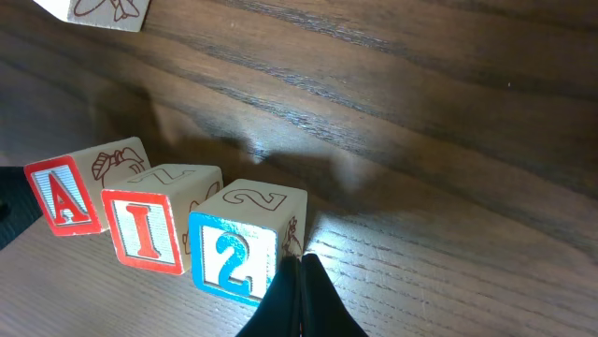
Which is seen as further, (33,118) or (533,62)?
(33,118)

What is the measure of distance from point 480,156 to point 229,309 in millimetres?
122

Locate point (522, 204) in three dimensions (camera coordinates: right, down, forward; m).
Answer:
(0.067, 0.011, 0.088)

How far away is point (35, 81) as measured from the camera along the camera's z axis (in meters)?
0.139

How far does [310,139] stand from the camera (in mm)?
104

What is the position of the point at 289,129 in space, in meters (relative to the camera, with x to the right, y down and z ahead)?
(-0.002, -0.013, 0.105)

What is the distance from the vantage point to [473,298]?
10.2cm

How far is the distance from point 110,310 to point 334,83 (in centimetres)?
17.9

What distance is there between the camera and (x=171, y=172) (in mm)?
112

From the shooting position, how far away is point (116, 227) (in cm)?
10.2

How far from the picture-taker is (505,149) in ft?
0.281

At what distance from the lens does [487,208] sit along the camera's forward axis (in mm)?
92

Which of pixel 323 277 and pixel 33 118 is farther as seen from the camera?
pixel 33 118

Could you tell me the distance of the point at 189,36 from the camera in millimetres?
107

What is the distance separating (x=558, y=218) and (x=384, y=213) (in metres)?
0.048

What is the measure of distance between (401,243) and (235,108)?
75mm

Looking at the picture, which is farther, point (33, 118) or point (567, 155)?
point (33, 118)
